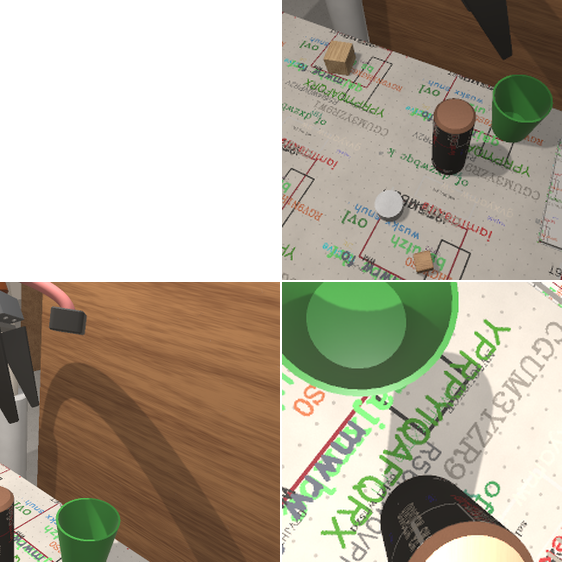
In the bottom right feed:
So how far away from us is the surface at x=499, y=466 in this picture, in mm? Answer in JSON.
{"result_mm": 337}
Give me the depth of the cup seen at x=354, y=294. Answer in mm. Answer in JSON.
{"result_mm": 318}
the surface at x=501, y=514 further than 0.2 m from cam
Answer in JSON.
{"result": true}
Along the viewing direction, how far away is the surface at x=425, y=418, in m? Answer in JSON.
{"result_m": 0.330}
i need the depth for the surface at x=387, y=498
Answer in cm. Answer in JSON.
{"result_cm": 32.4}
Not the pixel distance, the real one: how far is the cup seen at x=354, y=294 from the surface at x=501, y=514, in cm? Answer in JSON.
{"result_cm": 15.8}
